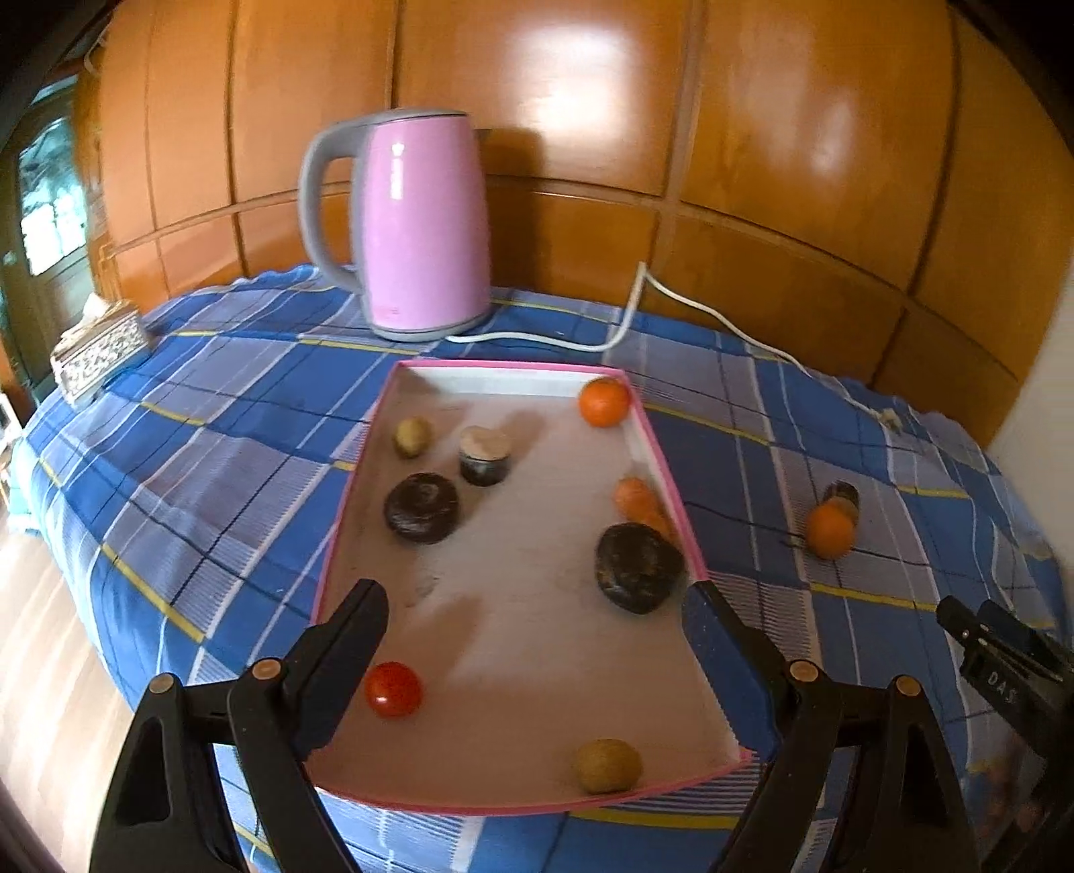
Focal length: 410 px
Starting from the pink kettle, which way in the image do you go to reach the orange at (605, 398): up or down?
down

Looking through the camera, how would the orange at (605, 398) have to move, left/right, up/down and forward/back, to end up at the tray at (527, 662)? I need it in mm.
left by 55; down by 143; back by 114

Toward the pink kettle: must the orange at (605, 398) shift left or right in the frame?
left

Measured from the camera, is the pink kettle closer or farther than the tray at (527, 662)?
farther

